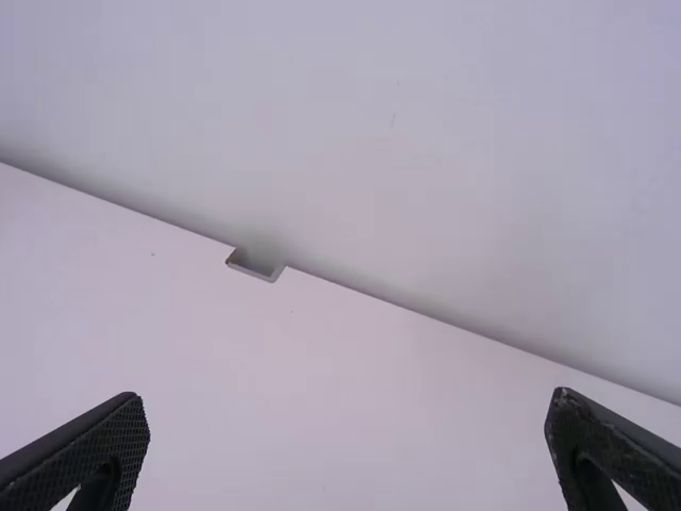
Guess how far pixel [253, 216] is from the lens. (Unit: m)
0.494 m
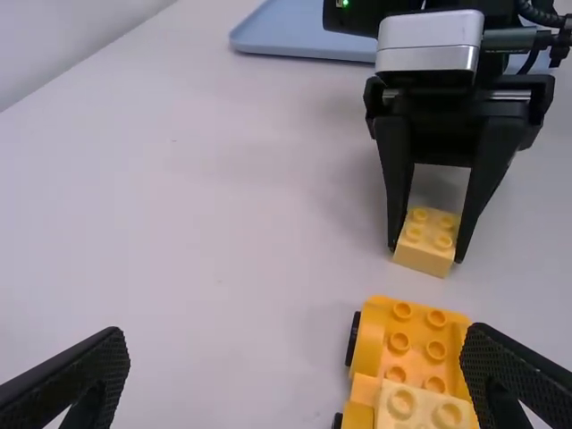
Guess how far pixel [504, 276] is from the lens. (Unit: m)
0.209 m
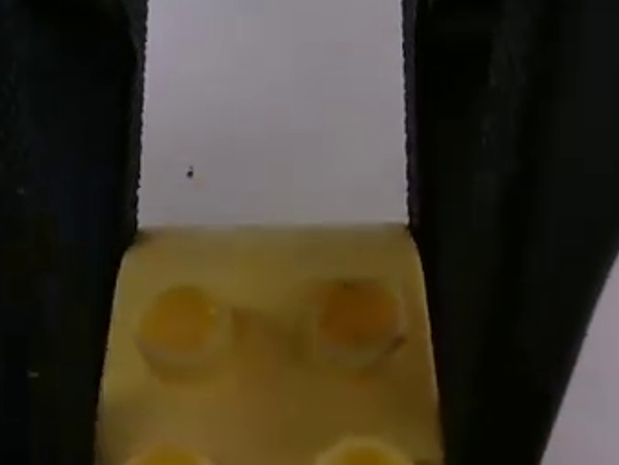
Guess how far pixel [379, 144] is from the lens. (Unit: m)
0.157 m
